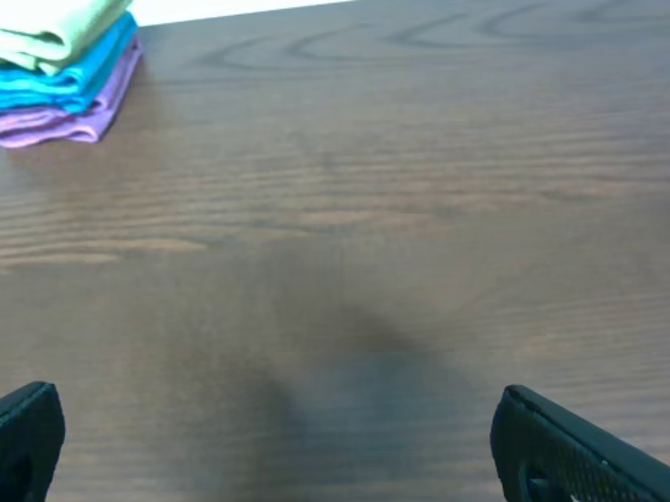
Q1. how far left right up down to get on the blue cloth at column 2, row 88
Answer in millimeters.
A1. left: 221 millimeters, then up: 19 millimeters

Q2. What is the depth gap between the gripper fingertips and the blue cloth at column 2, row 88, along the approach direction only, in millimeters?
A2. 326 millimeters

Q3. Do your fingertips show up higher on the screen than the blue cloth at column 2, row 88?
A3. no

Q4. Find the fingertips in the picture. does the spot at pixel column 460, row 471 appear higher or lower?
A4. lower

